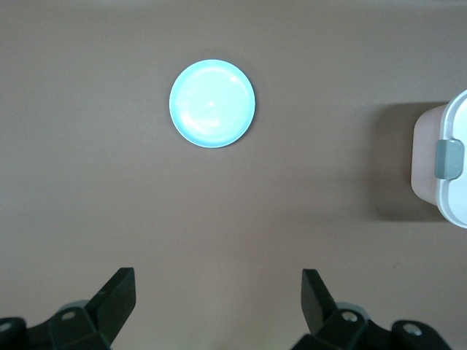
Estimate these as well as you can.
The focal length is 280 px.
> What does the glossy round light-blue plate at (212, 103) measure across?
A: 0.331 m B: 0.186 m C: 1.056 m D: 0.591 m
B
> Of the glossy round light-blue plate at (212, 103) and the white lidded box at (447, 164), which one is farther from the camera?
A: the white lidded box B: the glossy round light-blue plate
B
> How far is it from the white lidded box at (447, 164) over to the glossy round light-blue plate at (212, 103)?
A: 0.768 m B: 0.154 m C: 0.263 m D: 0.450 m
D
